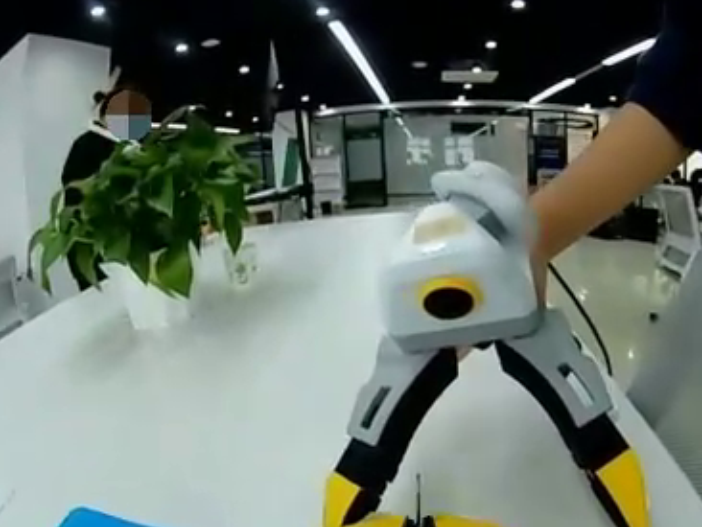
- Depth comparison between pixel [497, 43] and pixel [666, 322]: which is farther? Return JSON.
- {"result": "pixel [497, 43]"}
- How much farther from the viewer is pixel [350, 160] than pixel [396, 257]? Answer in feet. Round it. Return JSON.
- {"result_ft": 19}
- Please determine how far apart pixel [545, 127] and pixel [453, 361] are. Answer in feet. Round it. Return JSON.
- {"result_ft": 21}
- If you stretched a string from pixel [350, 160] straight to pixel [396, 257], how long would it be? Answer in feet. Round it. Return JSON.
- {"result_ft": 20}
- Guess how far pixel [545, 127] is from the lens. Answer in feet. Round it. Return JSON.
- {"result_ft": 18}
